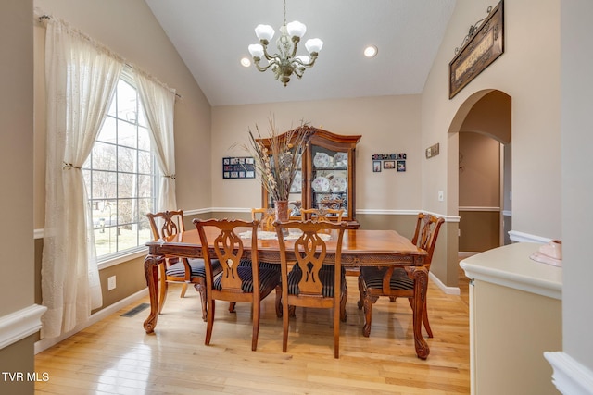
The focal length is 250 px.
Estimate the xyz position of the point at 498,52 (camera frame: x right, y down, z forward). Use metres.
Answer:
(1.52, -1.10, 1.87)

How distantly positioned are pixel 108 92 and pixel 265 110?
222 centimetres

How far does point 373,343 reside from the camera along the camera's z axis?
1.88 meters

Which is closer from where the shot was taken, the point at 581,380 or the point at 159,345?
the point at 581,380

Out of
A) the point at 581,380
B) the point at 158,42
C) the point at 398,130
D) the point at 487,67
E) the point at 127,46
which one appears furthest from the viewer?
the point at 398,130

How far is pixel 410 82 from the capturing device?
356cm

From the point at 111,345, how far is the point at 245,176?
2.74 meters

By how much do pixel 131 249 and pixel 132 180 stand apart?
2.45ft

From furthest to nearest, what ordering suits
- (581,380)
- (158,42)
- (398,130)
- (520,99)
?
(398,130), (158,42), (520,99), (581,380)

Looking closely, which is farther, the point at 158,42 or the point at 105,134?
the point at 158,42

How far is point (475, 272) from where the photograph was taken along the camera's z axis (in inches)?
35.7

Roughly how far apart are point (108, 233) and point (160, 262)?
2.87 feet

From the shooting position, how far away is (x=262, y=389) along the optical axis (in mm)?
1438

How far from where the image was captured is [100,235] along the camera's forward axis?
2342 mm

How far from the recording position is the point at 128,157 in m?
2.68

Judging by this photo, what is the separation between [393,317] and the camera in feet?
7.44

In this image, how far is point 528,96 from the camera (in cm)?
158

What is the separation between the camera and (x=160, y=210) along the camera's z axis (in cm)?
293

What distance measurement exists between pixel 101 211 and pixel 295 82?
114 inches

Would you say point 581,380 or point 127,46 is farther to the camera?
point 127,46

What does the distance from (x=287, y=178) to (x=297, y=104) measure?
2.26 metres

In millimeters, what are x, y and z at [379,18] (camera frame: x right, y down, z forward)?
(956, -2072, 2857)

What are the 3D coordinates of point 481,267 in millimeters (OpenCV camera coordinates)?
(655, 250, 879)
